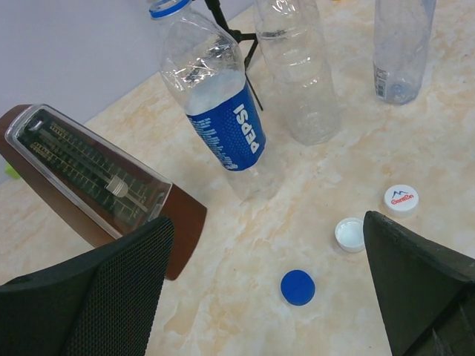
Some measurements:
Operator: If y counts upward from the bottom of the image, does min(y of the white cap at pixel column 400, row 196, y of the blue cap at pixel column 297, row 282) equal the y of the white cap at pixel column 400, row 196?
Robot: no
Operator: To push the blue cap at pixel column 297, row 282 away from the white cap at pixel column 400, row 196, which side of the blue cap at pixel column 297, row 282 does my hand go on, left or right, from the camera's view?
Robot: right
Operator: If the image is covered over from the top downward, is the white cap at pixel column 400, row 196 hidden before the blue cap at pixel column 297, row 282?
Robot: yes
